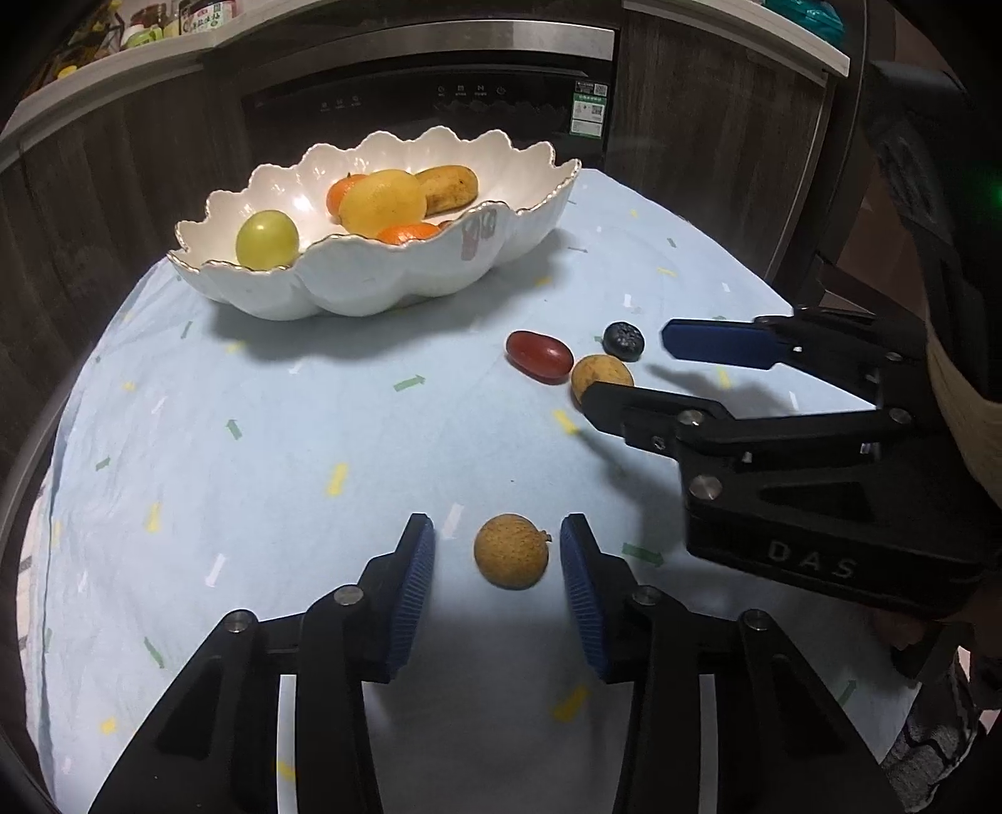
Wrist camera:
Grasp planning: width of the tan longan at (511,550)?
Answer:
Around 2.3 centimeters, I'd say.
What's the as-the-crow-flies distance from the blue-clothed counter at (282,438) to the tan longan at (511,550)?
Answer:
Best guess: 11.2 centimeters.
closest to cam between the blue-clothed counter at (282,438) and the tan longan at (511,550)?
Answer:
Closer: the tan longan
